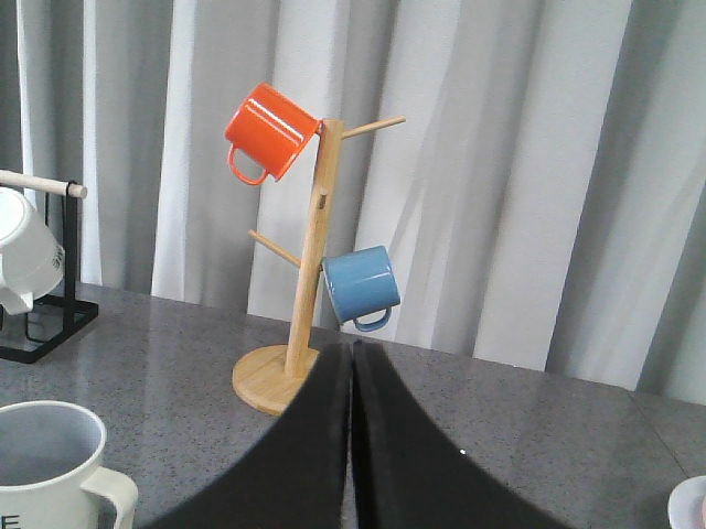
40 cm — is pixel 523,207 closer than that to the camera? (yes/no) No
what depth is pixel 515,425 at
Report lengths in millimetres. 598 mm
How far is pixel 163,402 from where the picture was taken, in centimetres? 53.6 cm
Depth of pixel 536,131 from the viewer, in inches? 25.1 in
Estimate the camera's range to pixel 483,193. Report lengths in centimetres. 69.3 cm
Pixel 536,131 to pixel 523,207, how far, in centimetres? 9.1 cm
